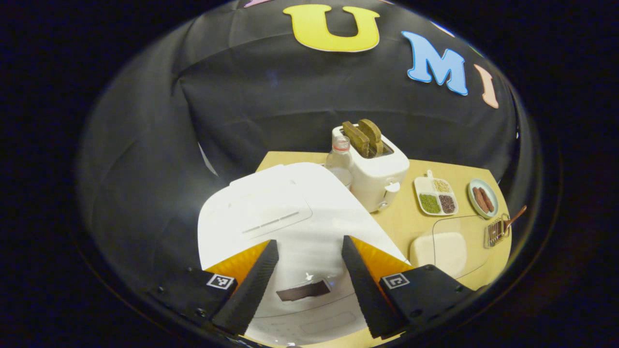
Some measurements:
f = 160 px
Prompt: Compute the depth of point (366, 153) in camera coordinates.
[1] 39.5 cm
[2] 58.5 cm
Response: 1

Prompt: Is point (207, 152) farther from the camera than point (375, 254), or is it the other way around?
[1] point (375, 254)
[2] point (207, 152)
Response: 2

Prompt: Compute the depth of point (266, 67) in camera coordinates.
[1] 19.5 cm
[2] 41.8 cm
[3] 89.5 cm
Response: 2

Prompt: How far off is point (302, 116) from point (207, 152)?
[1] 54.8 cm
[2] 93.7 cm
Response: 1

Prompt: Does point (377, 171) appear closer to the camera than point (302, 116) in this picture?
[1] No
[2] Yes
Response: 2

